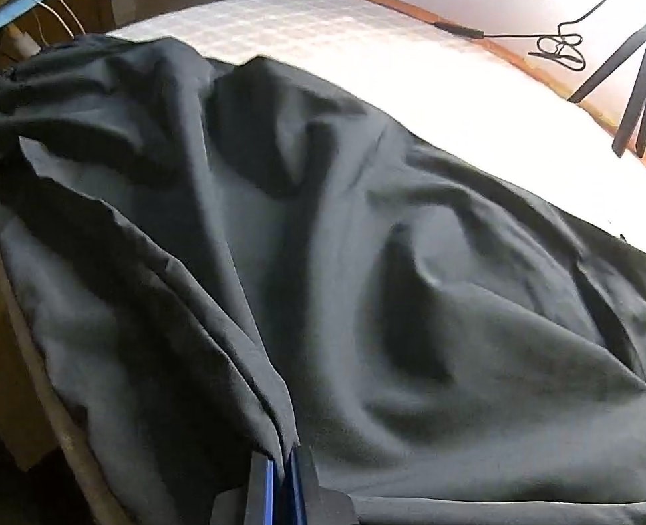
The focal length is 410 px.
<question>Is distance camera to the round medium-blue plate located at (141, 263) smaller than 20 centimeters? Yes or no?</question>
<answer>not in the image</answer>
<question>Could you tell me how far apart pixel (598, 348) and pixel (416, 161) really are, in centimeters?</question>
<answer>14.5</answer>
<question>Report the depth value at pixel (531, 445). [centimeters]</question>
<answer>13.6</answer>
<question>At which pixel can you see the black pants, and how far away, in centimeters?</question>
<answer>(433, 299), 16.4 centimeters</answer>
